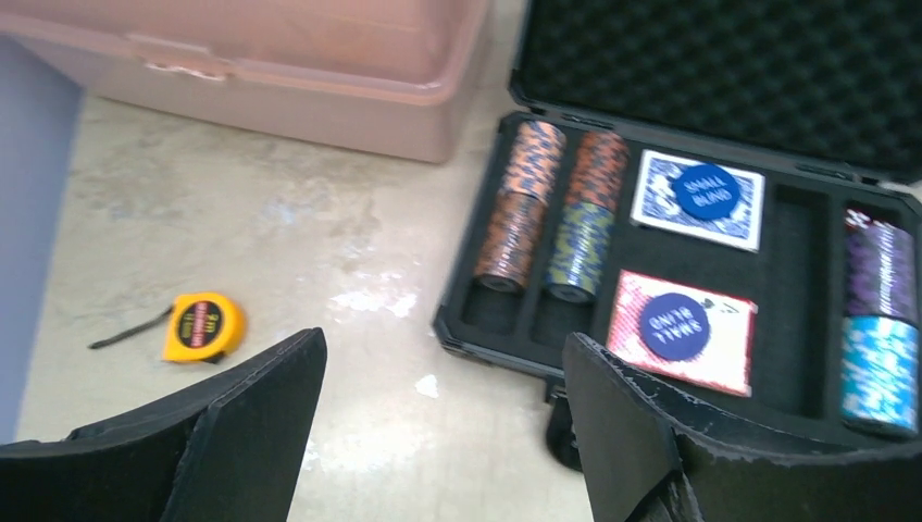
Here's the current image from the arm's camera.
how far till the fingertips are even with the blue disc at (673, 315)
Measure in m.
0.104 m

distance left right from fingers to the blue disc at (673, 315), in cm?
right by 14.8 cm

